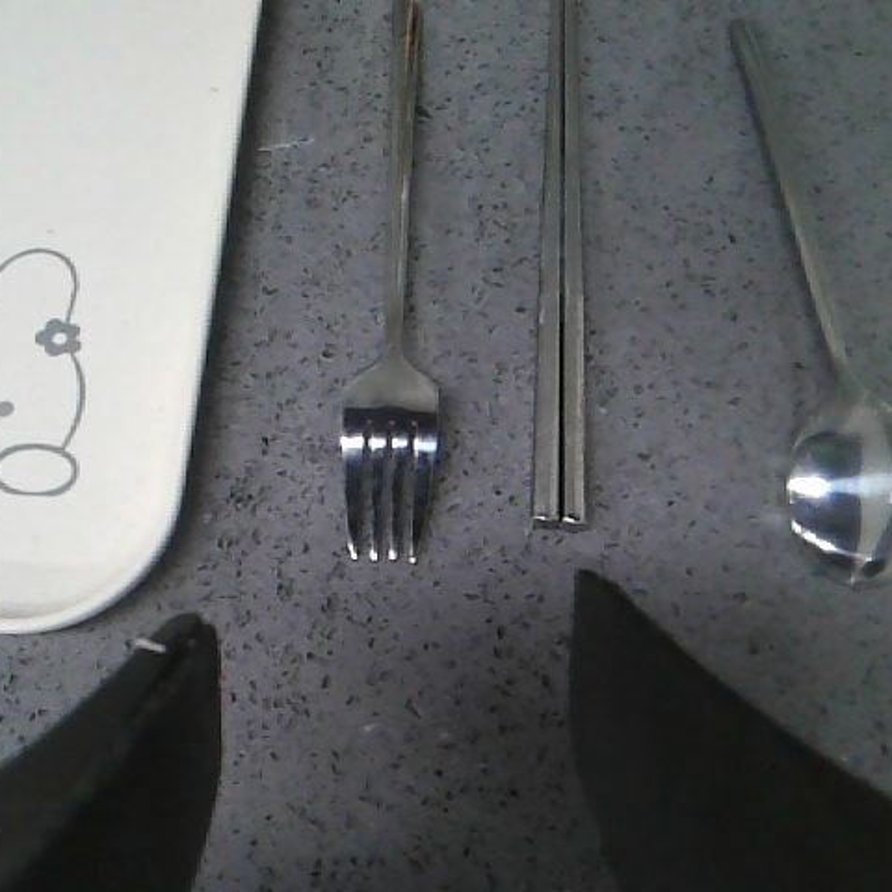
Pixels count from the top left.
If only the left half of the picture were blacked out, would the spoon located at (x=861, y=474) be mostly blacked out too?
No
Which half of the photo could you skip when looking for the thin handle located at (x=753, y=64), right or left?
Left
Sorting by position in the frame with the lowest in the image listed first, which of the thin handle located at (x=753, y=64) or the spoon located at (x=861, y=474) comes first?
The spoon
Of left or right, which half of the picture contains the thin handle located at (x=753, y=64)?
Right
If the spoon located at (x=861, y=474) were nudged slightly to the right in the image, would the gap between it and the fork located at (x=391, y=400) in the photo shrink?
No
